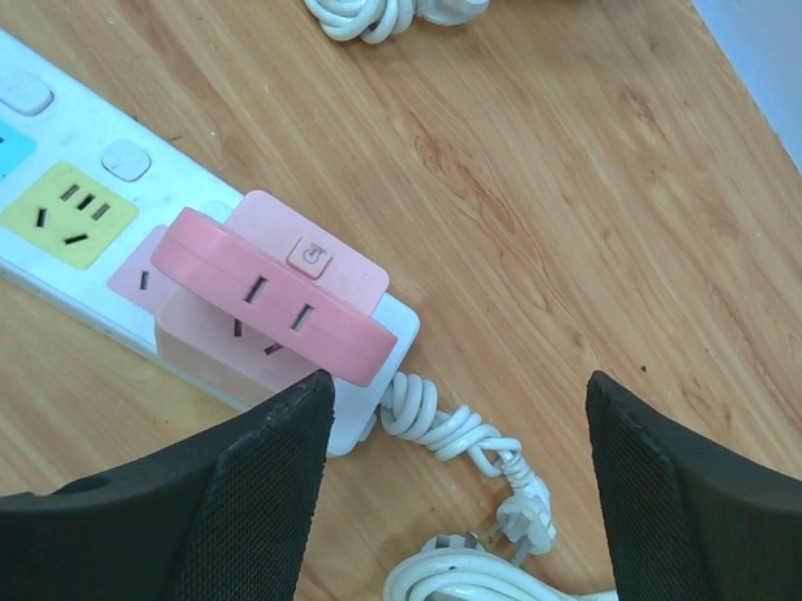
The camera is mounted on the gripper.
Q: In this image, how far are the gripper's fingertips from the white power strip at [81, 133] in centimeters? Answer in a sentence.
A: It's 19.6 cm.
